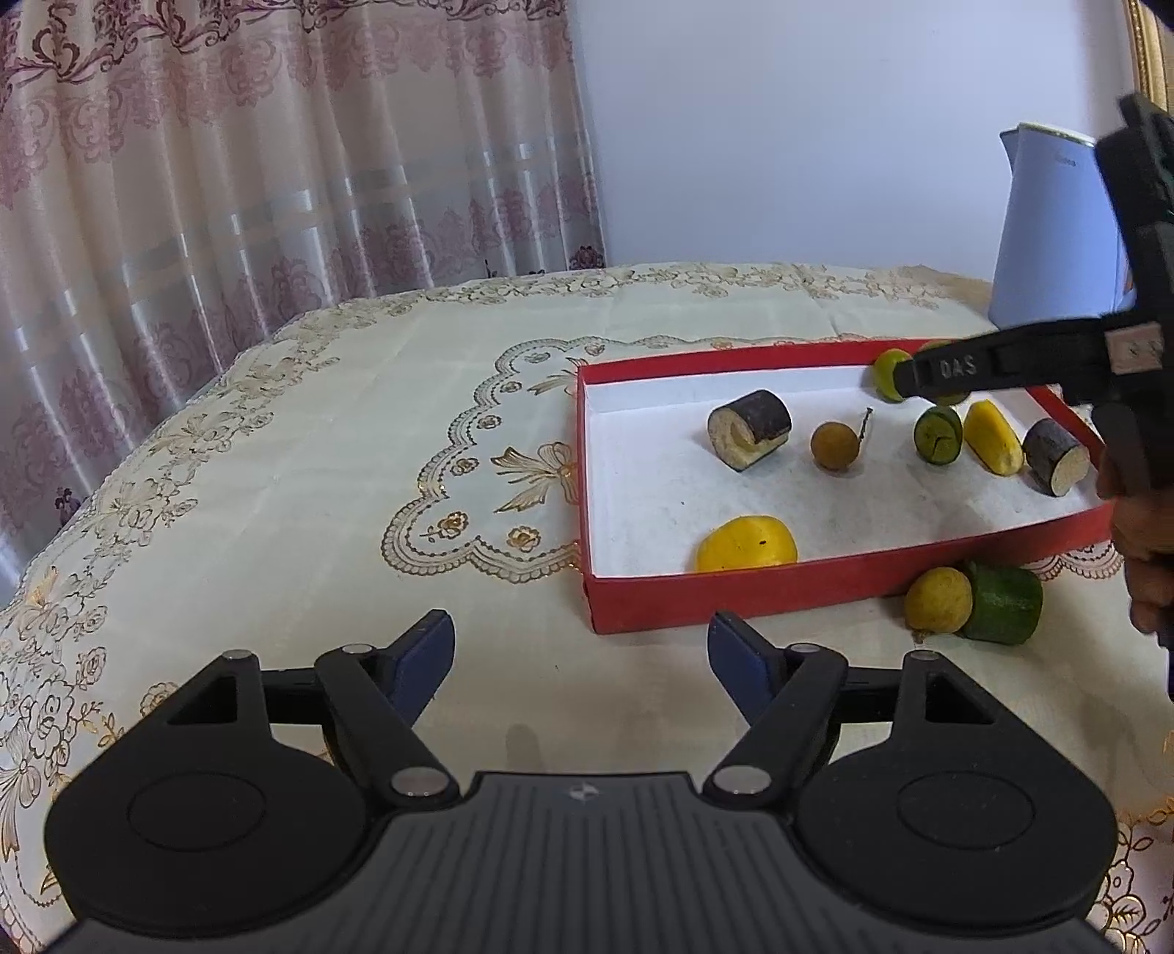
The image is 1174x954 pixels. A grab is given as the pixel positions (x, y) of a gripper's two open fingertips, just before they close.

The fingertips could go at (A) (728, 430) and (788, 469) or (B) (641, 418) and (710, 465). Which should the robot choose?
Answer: A

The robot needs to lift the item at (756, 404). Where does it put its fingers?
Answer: [[689, 442], [806, 451]]

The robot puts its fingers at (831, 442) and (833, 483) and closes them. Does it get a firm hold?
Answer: Yes

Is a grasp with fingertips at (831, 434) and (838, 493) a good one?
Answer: Yes

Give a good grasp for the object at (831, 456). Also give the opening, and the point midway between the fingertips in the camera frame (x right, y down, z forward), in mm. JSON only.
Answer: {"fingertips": [[795, 431], [883, 488]], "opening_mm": 69, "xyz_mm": [144, -17, 287]}

